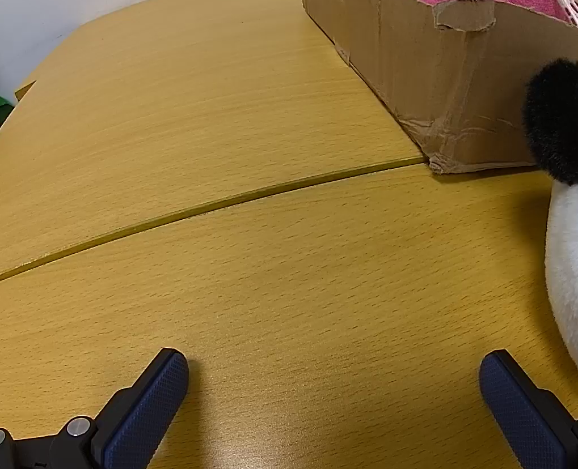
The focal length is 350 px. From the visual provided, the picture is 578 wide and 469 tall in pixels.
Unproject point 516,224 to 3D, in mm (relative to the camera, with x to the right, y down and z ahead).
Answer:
(115, -6, 149)

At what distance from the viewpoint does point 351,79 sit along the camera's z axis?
23.6 cm

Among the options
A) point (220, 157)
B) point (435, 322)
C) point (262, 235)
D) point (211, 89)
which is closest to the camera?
point (435, 322)

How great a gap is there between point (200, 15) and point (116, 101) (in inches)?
9.47

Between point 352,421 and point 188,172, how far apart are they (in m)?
0.142

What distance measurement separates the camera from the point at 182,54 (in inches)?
11.44

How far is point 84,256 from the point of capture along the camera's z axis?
153 millimetres

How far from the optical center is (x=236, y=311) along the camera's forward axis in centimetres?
13.2

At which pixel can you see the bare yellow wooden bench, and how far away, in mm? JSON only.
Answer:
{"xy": [226, 143], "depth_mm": 190}

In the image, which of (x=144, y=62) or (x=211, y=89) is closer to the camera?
(x=211, y=89)

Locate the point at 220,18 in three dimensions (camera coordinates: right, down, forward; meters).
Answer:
(-0.093, -0.267, 0.365)

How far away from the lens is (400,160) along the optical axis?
179 mm

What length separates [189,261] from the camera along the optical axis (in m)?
0.146

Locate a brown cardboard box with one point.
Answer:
(430, 69)

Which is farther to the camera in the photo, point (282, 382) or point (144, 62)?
point (144, 62)

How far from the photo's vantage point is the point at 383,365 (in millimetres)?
115

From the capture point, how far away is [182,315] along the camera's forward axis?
132 mm

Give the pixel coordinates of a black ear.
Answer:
(565, 120)

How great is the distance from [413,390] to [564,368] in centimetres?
7.0

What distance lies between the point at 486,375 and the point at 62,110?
361 millimetres
